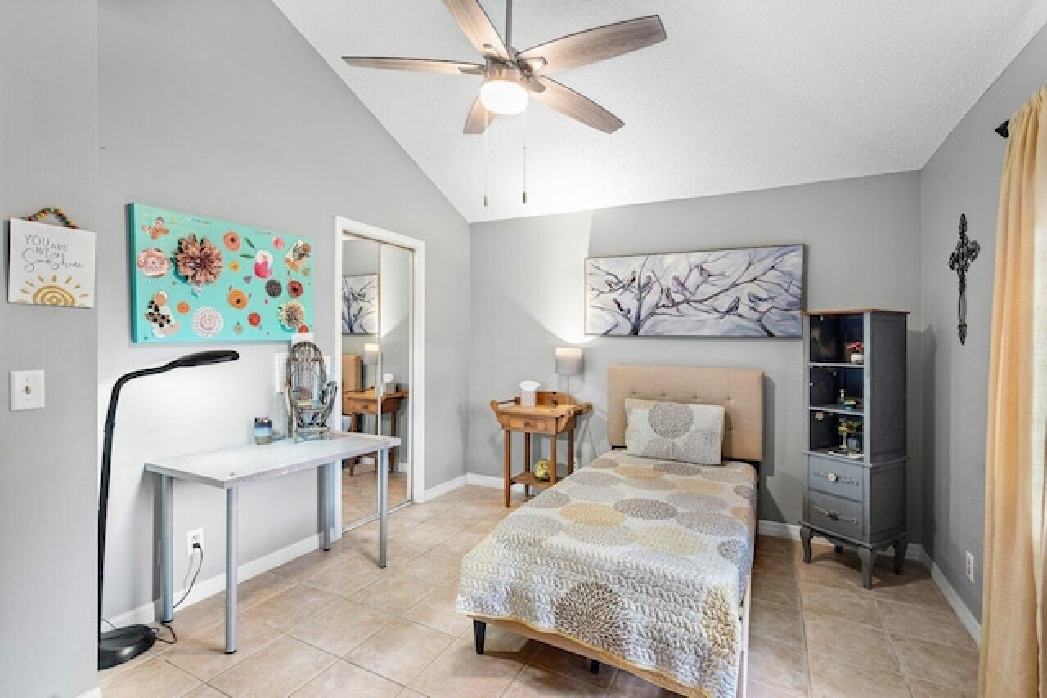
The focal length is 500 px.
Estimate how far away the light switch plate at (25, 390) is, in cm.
162.8
